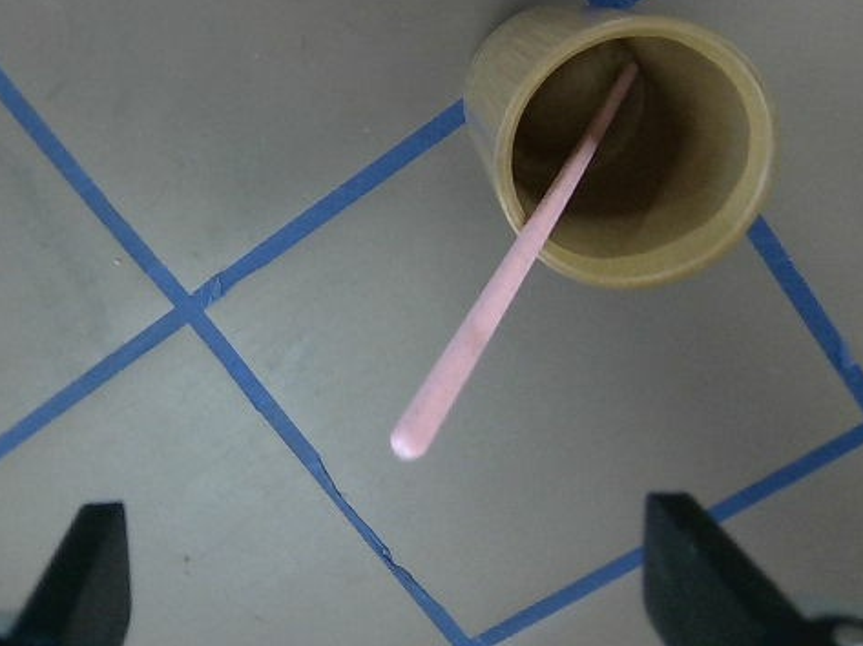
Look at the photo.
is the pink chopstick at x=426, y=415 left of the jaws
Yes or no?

No.

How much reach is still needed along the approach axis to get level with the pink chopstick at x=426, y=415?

~3.2 centimeters.

